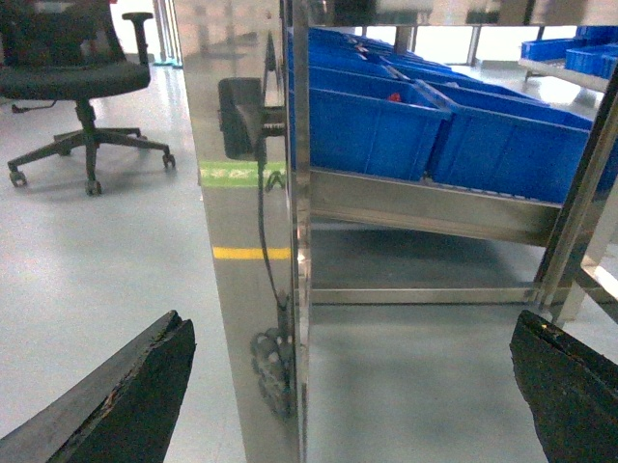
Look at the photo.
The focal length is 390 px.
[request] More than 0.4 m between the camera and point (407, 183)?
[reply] Yes.
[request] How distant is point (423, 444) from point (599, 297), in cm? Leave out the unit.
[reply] 42.8
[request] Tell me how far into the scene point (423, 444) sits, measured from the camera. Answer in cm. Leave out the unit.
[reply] 65.2
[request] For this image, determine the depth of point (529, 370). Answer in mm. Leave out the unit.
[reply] 93
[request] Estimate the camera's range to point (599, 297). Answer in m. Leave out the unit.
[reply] 0.719
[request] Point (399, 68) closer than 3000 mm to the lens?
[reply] Yes.
